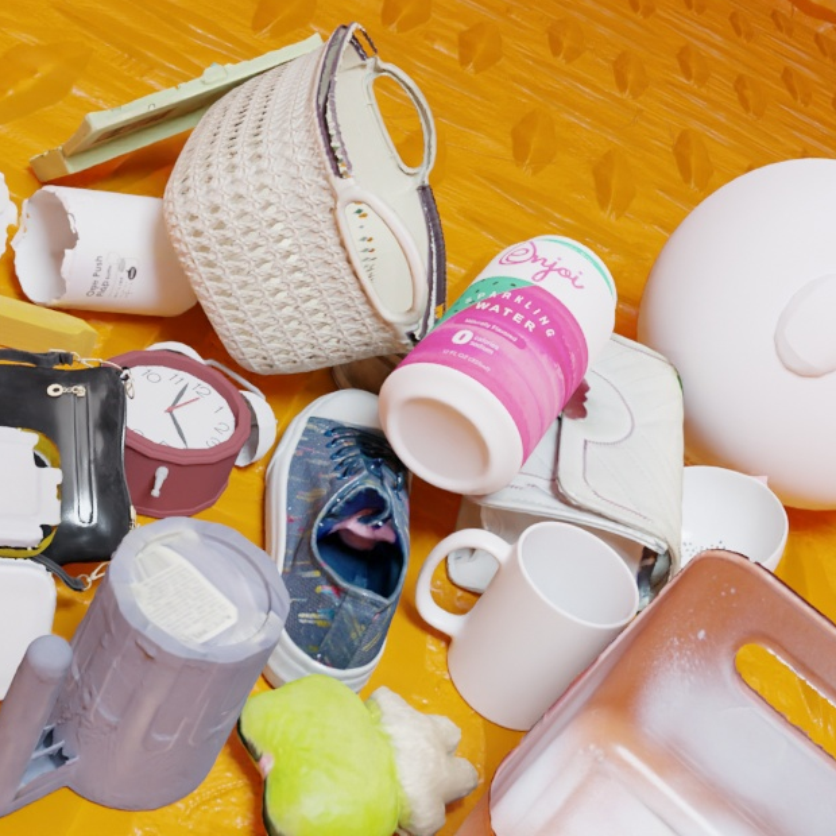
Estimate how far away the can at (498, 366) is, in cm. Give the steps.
Edges: (585, 245), (414, 474)
Physical size ≈ 16.7 cm
Size in pixels = √((585 − 414)² + (474 − 245)²) = 286 px
Focal length ≈ 1240 px
Depth = focal length × physical size / size in pixels = 1240 × 16.7 / 286 = 72.4 cm
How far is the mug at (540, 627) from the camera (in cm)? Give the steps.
Edges: (605, 541), (460, 694)
Physical size ≈ 11.7 cm
Size in pixels = √((605 − 460)² + (694 − 541)²) = 211 px
Depth = focal length × physical size / size in pixels = 1240 × 11.7 / 211 = 68.8 cm
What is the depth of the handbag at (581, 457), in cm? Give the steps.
Edges: (637, 341), (639, 607)
Physical size ≈ 17.1 cm
Size in pixels = √((639 − 637)² + (607 − 341)²) = 266 px
Depth = focal length × physical size / size in pixels = 1240 × 17.1 / 266 = 79.7 cm
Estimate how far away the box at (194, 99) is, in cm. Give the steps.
Edges: (29, 163), (321, 45)
Physical size ≈ 22.2 cm
Size in pixels = √((321 − 29)² + (163 − 45)²) = 315 px
Depth = focal length × physical size / size in pixels = 1240 × 22.2 / 315 = 87.4 cm
